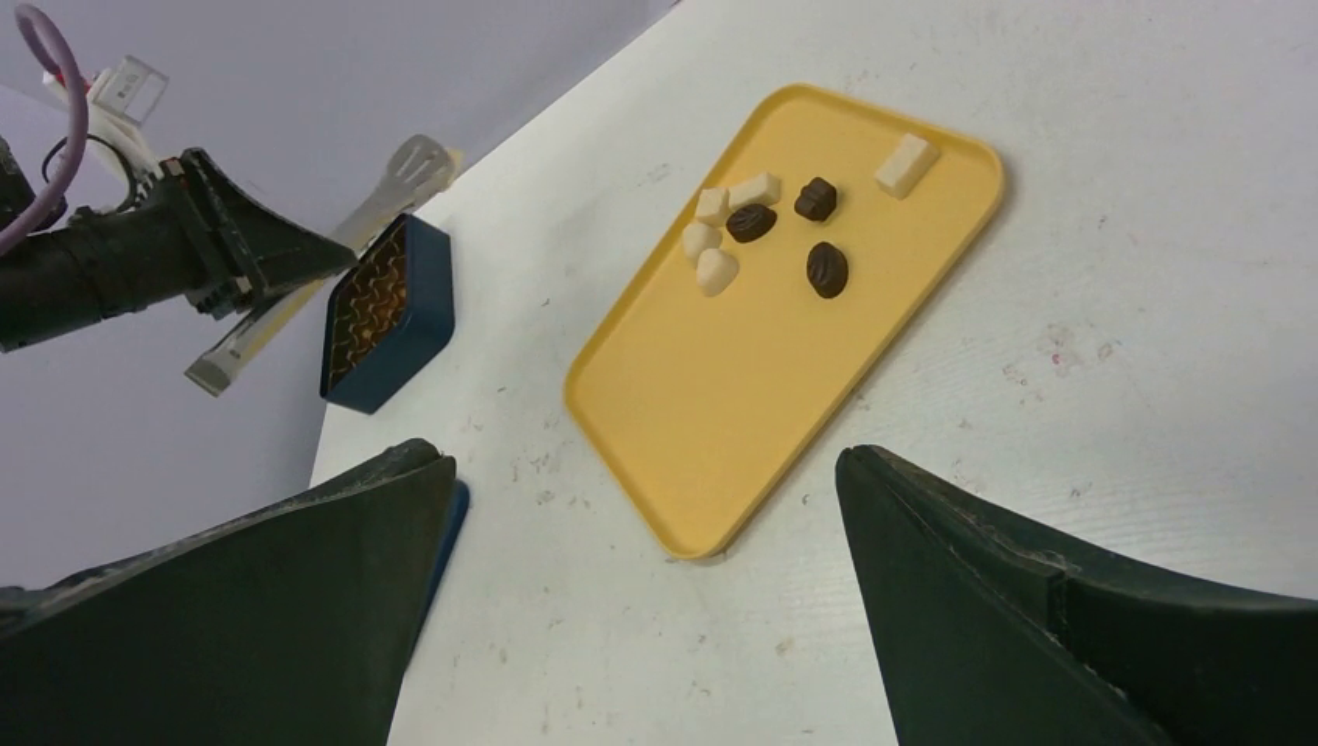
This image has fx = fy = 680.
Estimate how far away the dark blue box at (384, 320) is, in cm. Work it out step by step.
True span ≈ 22.6 cm
Edge pixels: (320, 393), (450, 248)
Span in the image = √((450 − 320)² + (393 − 248)²) = 195 px
Distance from the camera = focal length × true span ÷ span in the image = 680 × 22.6 ÷ 195 = 78.8 cm
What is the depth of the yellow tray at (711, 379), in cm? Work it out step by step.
True span ≈ 30.8 cm
Edge pixels: (619, 480), (908, 118)
Span in the image = √((908 − 619)² + (480 − 118)²) = 463 px
Distance from the camera = focal length × true span ÷ span in the image = 680 × 30.8 ÷ 463 = 45.2 cm
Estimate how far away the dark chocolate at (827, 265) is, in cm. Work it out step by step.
True span ≈ 3.4 cm
Edge pixels: (827, 243), (827, 297)
Span in the image = 297 − 243 = 54 px
Distance from the camera = focal length × true span ÷ span in the image = 680 × 3.4 ÷ 54 = 42.8 cm
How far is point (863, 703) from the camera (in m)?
0.33
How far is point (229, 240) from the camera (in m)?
0.43
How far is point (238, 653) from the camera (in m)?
0.07
